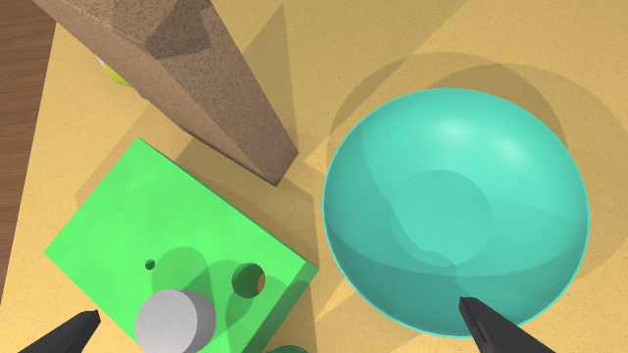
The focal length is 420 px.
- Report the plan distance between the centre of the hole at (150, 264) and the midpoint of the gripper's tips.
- 18 cm
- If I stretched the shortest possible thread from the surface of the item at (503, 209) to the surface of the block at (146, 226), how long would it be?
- 2 cm
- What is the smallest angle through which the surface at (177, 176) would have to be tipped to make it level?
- 0°
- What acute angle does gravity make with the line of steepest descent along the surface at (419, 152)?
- 62°
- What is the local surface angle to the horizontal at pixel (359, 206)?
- 32°
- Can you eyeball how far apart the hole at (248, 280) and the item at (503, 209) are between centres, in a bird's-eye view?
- 18 cm
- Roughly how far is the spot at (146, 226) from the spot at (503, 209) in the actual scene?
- 33 cm
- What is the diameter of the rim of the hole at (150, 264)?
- 1 cm
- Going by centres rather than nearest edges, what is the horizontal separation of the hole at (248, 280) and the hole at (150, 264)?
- 9 cm
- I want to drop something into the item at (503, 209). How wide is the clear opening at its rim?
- 21 cm
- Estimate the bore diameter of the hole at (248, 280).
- 3 cm
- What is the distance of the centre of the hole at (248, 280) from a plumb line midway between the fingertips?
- 9 cm
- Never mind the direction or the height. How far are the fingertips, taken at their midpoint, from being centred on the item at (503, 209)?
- 12 cm
